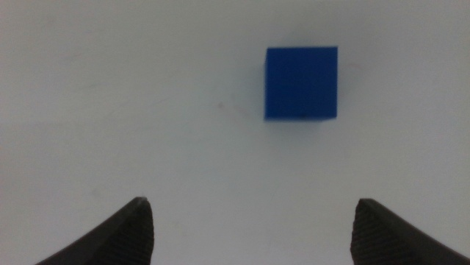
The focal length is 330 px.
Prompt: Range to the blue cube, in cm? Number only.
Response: 24.0

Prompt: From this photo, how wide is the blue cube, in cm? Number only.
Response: 5.1

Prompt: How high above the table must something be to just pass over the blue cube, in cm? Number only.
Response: 5.2

